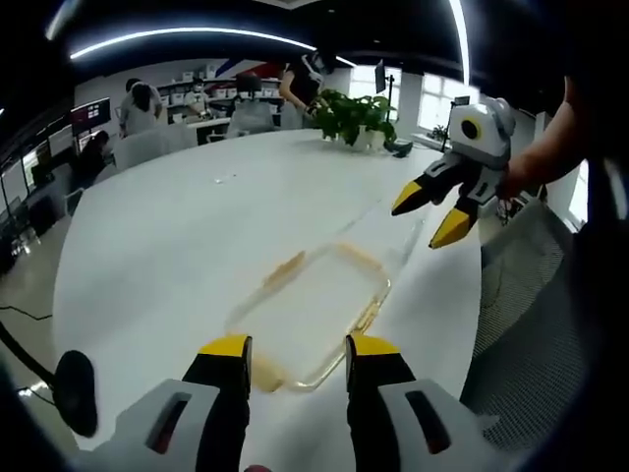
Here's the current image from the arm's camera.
Q1. So how far away from us is the white table seen at (x=177, y=236) in this picture? Answer in a sentence.
A1. Relative to the camera, the white table seen at (x=177, y=236) sits at a depth of 29.8 cm.

Q2. So how far away from us is pixel (x=189, y=303) in this picture? Answer in a sentence.
A2. Relative to the camera, pixel (x=189, y=303) sits at a depth of 20.2 cm.

Q3. So how far away from us is pixel (x=158, y=344) in this picture? Answer in a sentence.
A3. Relative to the camera, pixel (x=158, y=344) sits at a depth of 15.2 cm.

